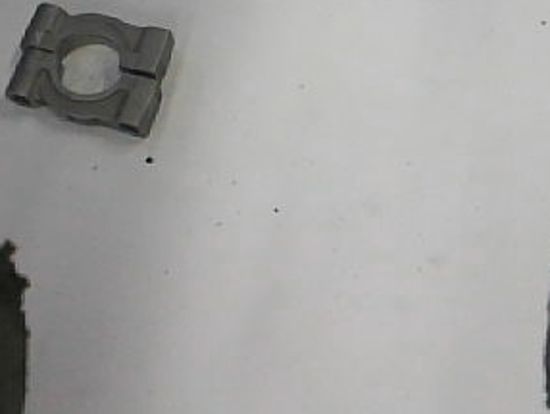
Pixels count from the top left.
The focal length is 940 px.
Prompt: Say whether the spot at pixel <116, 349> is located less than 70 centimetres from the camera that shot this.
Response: yes

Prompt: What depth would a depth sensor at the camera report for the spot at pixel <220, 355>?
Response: 30.8 centimetres

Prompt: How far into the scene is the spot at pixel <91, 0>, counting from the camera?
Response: 35.2 centimetres

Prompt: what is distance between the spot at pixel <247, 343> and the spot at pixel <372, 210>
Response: 6.1 centimetres

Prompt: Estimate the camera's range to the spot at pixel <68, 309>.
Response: 31.4 centimetres

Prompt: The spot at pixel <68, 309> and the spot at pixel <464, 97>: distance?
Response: 15.4 centimetres

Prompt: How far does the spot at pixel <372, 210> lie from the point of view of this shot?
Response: 32.3 centimetres

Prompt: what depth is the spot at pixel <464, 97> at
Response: 33.5 centimetres

